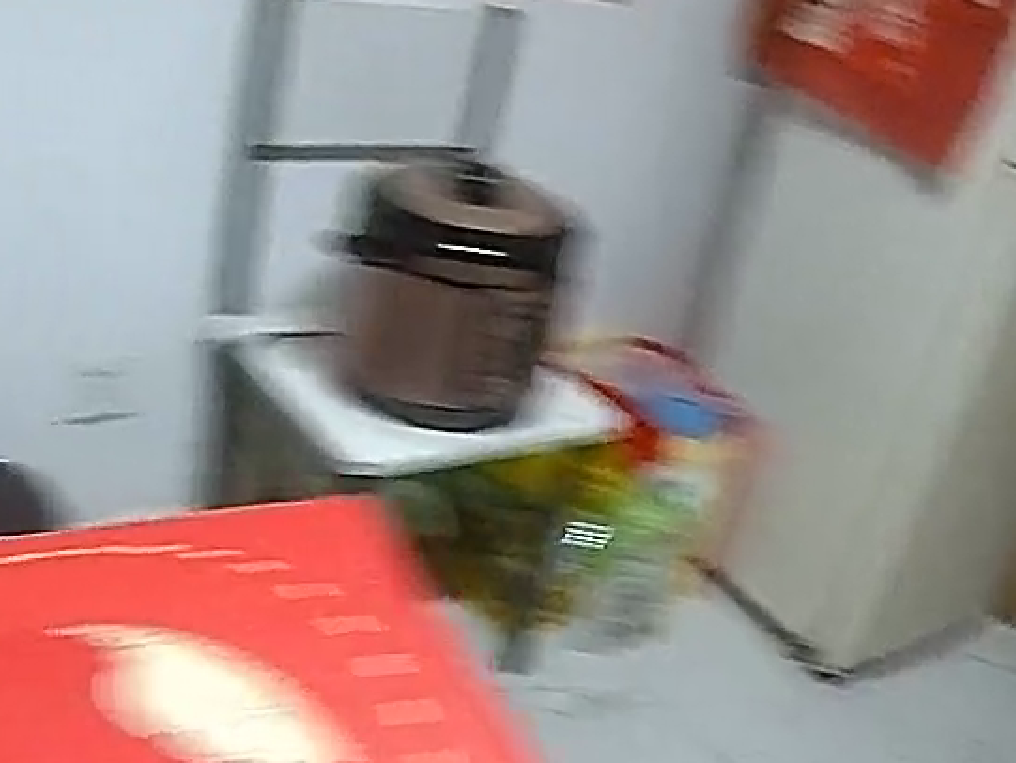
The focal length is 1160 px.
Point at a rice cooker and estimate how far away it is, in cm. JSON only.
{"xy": [449, 297], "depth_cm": 120.9}
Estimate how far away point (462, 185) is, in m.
1.262
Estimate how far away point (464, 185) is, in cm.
126.4
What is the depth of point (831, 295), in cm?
163.6
